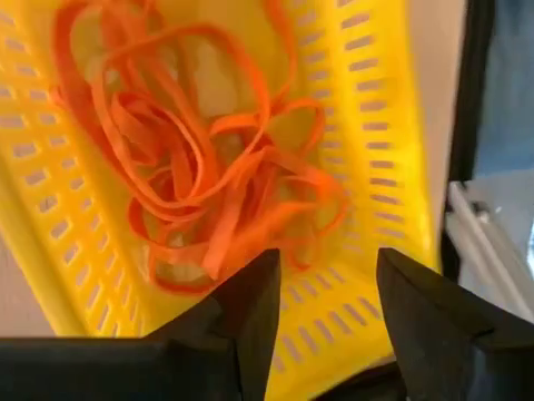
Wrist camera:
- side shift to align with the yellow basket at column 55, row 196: left 73 millimetres
